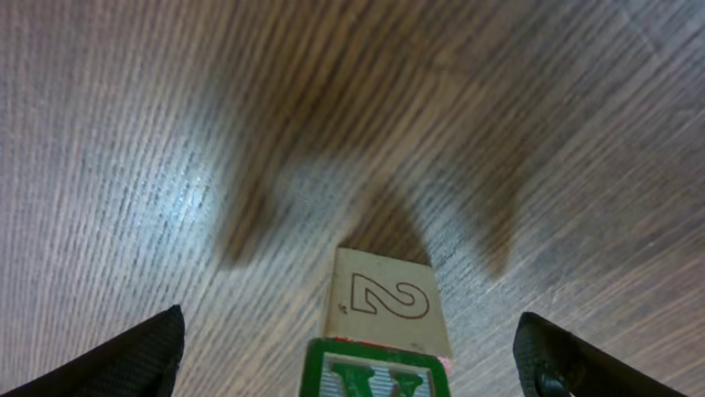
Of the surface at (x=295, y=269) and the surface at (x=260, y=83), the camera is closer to the surface at (x=260, y=83).
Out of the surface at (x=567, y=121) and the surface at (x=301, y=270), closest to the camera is the surface at (x=567, y=121).
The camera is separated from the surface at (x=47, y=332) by 133 mm.
